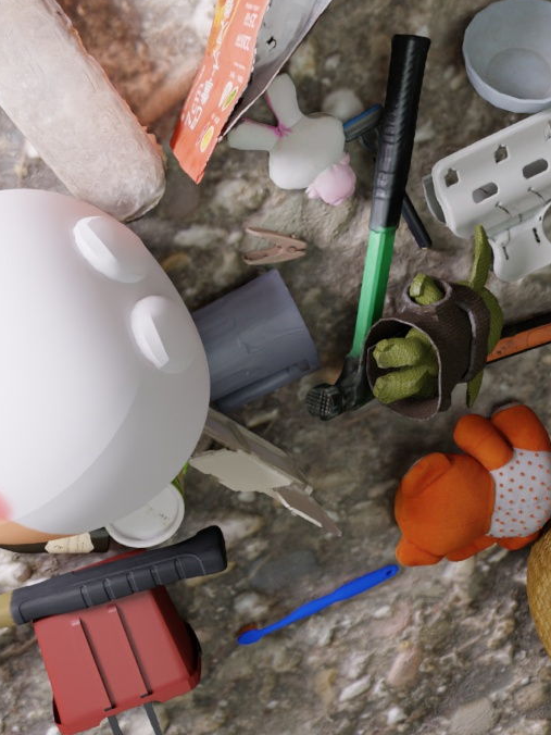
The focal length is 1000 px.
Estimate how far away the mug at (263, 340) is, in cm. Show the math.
Edge pixels: (210, 399), (317, 349)
Actual size ≈ 10.5 cm
Size in pixels = √((317 − 210)² + (399 − 349)²) = 118 px
Depth = focal length × actual size ÷ size in pixels = 1000 × 10.5 ÷ 118 = 89.0 cm
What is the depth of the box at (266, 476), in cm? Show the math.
Edge pixels: (199, 449), (341, 531)
Actual size ≈ 14.2 cm
Size in pixels = √((341 − 199)² + (531 − 449)²) = 164 px
Depth = focal length × actual size ÷ size in pixels = 1000 × 14.2 ÷ 164 = 86.6 cm
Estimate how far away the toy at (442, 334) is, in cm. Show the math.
Edge pixels: (492, 251), (372, 394)
Actual size ≈ 16.1 cm
Size in pixels = √((492 − 372)² + (394 − 251)²) = 187 px
Depth = focal length × actual size ÷ size in pixels = 1000 × 16.1 ÷ 187 = 86.1 cm
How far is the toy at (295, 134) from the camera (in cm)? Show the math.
Edge pixels: (241, 121), (340, 205)
Actual size ≈ 10.9 cm
Size in pixels = √((340 − 241)² + (205 − 121)²) = 130 px
Depth = focal length × actual size ÷ size in pixels = 1000 × 10.9 ÷ 130 = 83.8 cm
